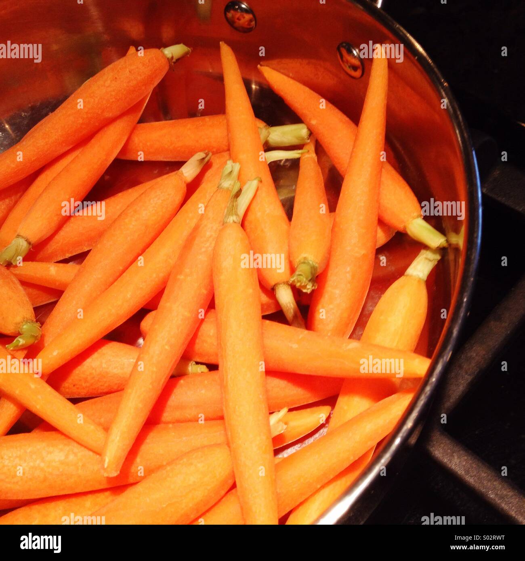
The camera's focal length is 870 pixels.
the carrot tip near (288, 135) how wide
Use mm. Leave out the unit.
10

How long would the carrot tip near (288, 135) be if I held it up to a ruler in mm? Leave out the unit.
23

